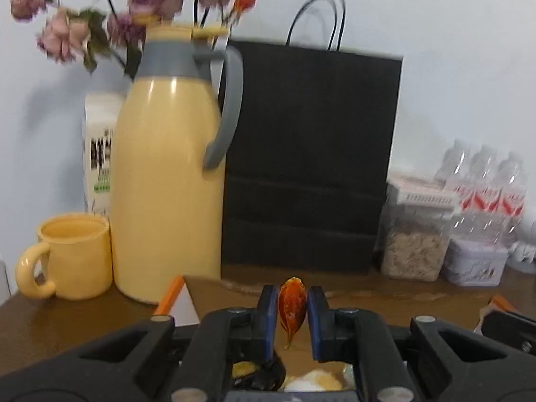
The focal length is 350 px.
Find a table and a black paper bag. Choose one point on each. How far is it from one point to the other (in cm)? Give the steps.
Table: pixel (437, 299), depth: about 32.6 cm
Black paper bag: pixel (312, 157), depth: about 49.0 cm
Gap in the image plane: about 20.1 cm
Depth gap = 49.0 - 32.6 = 16.4 cm
Straight-line distance = sqrt(gap in the image plane^2 + depth gap^2) = sqrt(20.1^2 + 16.4^2) = 25.9 cm
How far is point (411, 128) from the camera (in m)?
0.587
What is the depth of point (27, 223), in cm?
61.8
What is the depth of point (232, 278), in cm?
46.9
